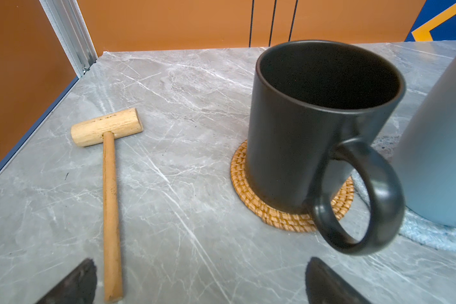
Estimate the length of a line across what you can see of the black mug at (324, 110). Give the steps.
True size ≈ 12.9 cm
Opposite edges: (324, 238), (325, 41)
Size in the image = sqrt((325 - 324)^2 + (238 - 41)^2) = 197 px
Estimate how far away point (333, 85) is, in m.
0.167
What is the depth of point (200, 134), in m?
0.254
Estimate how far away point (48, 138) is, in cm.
26.9
